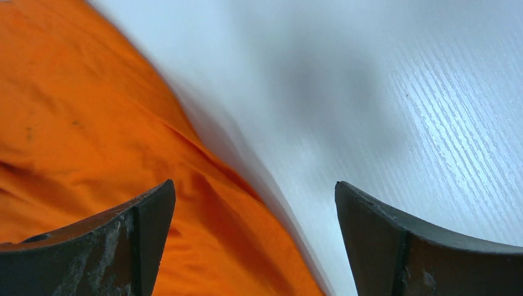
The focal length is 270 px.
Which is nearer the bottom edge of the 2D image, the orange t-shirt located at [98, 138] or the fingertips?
The fingertips.
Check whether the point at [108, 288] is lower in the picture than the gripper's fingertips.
Yes.
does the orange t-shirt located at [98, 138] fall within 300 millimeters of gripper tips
Yes.
